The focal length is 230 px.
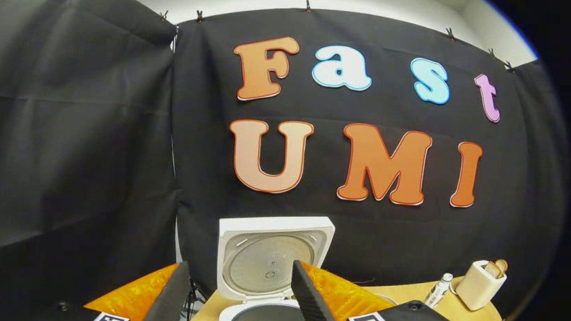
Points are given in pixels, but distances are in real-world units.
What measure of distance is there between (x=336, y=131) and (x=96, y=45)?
92.7 cm

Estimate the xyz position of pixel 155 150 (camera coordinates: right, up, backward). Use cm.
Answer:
(-51.8, 5.2, -78.2)

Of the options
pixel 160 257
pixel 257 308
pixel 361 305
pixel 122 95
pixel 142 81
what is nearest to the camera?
pixel 361 305

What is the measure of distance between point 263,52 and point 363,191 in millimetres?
740

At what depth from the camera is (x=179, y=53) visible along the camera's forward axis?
2.874ft

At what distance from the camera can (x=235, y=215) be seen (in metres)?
0.92

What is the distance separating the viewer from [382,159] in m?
0.77

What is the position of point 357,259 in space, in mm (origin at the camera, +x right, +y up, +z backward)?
(313, -444, -789)

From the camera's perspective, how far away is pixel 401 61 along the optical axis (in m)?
0.76

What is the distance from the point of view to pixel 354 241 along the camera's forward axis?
0.79m

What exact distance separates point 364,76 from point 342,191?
50.9 cm

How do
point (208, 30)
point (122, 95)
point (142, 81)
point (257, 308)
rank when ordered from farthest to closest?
point (208, 30) > point (142, 81) > point (122, 95) > point (257, 308)

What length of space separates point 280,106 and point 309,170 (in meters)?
0.30

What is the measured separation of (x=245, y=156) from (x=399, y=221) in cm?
69.0

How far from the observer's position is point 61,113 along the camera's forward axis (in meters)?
0.36

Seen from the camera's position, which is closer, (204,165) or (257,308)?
(257,308)

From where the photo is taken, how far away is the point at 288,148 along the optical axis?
830mm

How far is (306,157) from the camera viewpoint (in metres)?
0.82

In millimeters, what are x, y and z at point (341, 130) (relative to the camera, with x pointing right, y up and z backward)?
(208, 124, -794)

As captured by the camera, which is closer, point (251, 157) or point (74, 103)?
point (74, 103)

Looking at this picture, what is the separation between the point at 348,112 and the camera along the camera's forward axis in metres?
0.79

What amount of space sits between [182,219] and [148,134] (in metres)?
0.47
